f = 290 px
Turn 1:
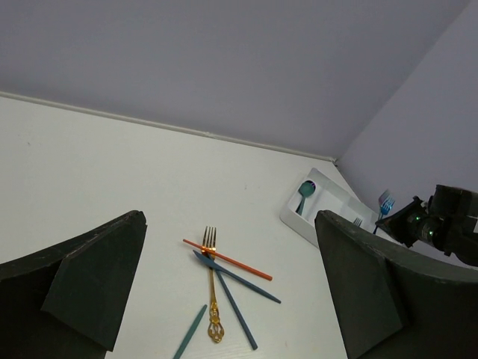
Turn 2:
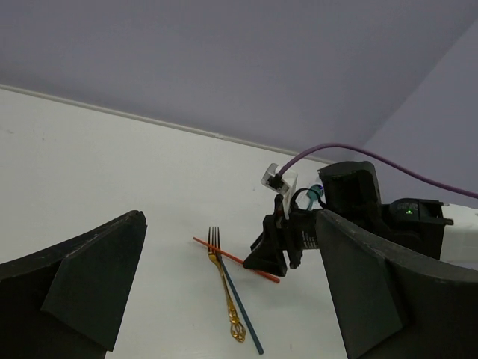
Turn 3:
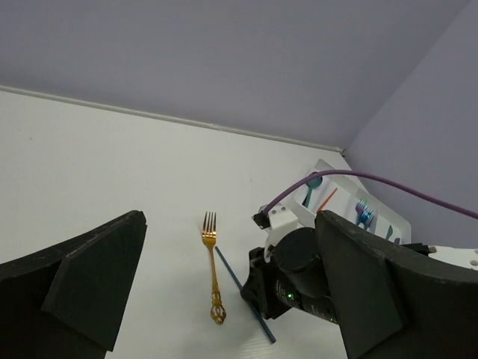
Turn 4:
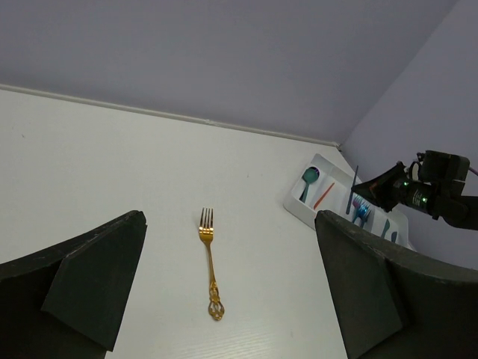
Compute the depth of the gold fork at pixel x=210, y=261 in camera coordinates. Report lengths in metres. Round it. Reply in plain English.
The camera is 0.50m from the gold fork at pixel x=210, y=261.
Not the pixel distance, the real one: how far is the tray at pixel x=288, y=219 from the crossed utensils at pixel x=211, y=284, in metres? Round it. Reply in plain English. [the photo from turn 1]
It comes to 0.27m.
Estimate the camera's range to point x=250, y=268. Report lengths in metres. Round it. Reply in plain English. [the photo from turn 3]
Approximately 0.41m.
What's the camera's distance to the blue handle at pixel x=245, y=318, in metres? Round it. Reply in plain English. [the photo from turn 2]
0.47m, roughly.
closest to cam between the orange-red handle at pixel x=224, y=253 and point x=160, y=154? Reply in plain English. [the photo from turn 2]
The closer one is the orange-red handle at pixel x=224, y=253.
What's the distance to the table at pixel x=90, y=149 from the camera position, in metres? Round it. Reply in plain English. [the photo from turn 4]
Estimated at 0.57m.
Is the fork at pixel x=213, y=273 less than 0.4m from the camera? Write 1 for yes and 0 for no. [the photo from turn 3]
0
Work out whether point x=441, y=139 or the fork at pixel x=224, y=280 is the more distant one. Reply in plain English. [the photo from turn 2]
That's point x=441, y=139.
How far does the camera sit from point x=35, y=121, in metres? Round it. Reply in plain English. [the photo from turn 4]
Roughly 0.57m.
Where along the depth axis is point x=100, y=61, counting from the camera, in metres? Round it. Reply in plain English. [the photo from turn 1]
Roughly 0.64m from the viewpoint.
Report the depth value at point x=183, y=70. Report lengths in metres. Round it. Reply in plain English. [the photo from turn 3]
Around 0.71m.
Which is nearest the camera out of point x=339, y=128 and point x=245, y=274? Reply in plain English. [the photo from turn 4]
Looks like point x=245, y=274.
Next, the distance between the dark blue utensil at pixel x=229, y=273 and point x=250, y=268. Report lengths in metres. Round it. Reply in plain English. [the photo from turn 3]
Around 0.12m.
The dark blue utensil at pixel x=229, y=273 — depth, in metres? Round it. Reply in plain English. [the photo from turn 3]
0.51m from the camera.
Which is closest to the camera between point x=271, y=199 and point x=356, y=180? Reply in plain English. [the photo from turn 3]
Pretty sure it's point x=271, y=199.
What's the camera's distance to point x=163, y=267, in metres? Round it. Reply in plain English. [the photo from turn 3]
Looks like 0.47m.
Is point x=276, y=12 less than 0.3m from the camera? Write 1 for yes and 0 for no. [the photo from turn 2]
0
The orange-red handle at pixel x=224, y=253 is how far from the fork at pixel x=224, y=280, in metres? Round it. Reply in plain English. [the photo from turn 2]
Looks like 0.05m.
